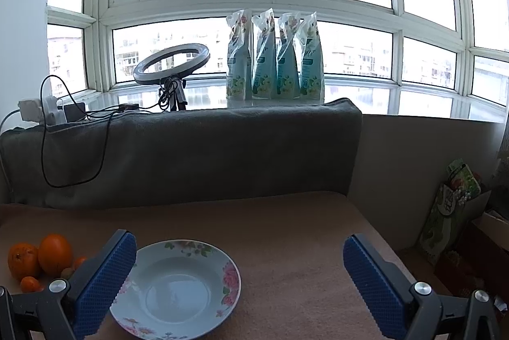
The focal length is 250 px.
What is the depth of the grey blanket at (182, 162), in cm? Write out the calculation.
True span ~ 17.4 cm
Endpoints: (179, 111), (185, 202)
Span in the image = sqrt((185 - 179)**2 + (202 - 111)**2) = 91 px
Distance = focal length * true span / span in the image = 250 * 17.4 / 91 = 47.8 cm
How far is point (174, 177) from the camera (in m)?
0.452
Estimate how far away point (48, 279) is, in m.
0.293
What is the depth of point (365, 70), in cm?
119.7
